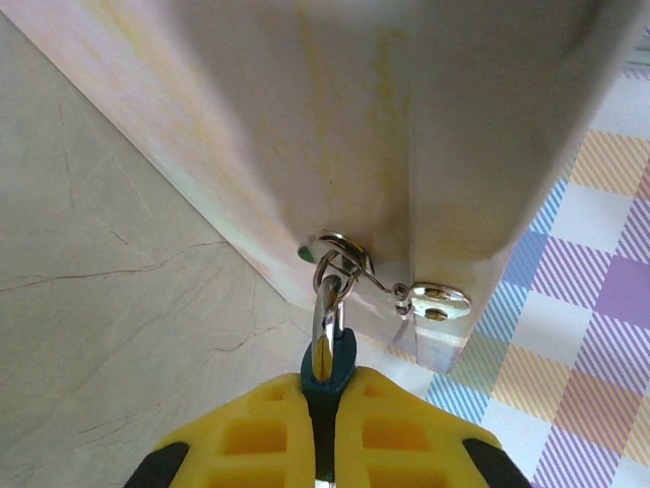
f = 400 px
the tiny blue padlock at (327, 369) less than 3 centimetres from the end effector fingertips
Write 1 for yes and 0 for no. 1
